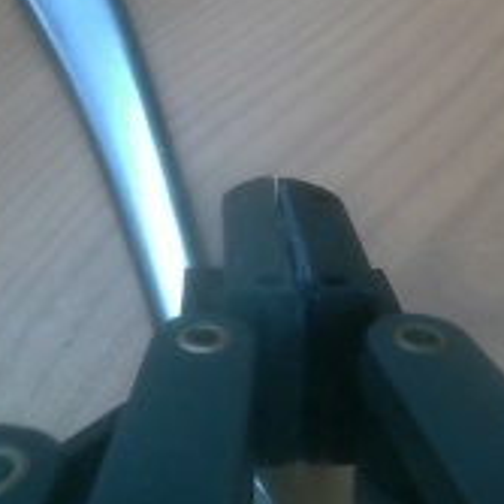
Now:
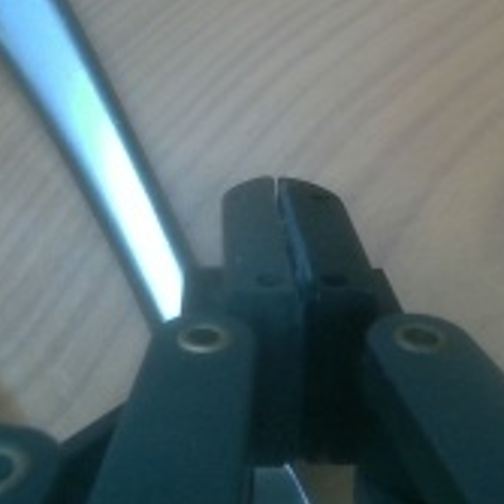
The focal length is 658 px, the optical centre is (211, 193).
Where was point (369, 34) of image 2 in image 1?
[257, 129]
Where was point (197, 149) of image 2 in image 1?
[77, 261]
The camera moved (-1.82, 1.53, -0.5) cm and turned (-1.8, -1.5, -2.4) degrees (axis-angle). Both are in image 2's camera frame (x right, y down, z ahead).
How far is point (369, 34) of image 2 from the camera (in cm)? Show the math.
In image 1: (257, 129)
Lens distortion: small
Without the rotation = (257, 129) rotated by (1.8, 1.5, 2.4) degrees = (278, 110)
Disparity in x = 278 − 369 = -91 px
Pixels from centre = 278 − 211 = 67 px
Depth = (focal length × move right − pixels from centre × move ahead) / disparity = (658 × (-1.82) − 67 × (-0.5)) / (-91) = (-1197.56 − (-33.5)) / (-91) = -1164.06 / (-91) = 12.8 cm
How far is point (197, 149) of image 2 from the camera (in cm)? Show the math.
In image 1: (77, 261)
Lens distortion: small
Without the rotation = (77, 261) rotated by (1.8, 1.5, 2.4) degrees = (93, 235)
Disparity in x = 93 − 197 = -104 px
Pixels from centre = 93 − 211 = -118 px
Depth = (focal length × move right − pixels from centre × move ahead) / disparity = (658 × (-1.82) − (-118) × (-0.5)) / (-104) = (-1197.56 − 59) / (-104) = -1256.56 / (-104) = 12.1 cm
